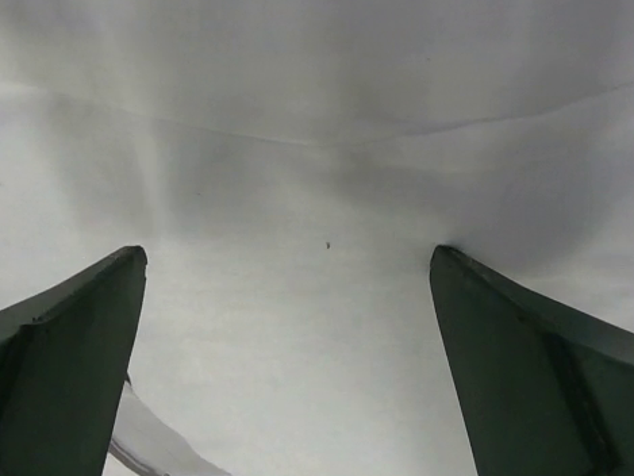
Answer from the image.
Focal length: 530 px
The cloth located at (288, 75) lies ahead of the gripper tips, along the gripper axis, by 0.9 inches.
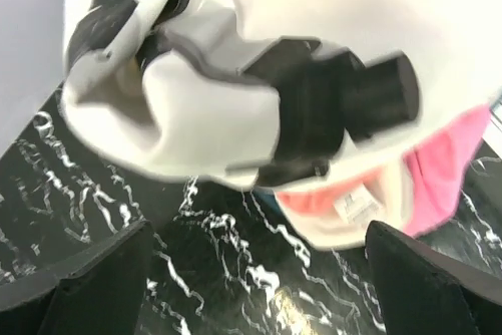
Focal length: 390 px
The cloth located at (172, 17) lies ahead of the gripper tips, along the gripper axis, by 4.5 inches.
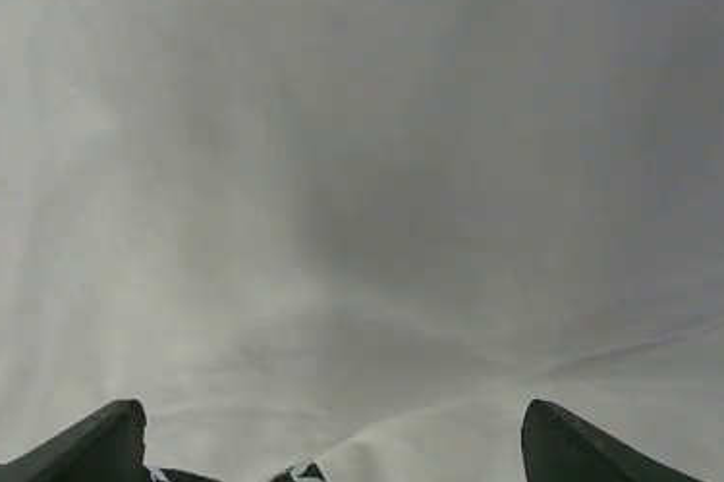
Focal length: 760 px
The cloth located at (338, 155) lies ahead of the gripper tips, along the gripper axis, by 1.8 inches.
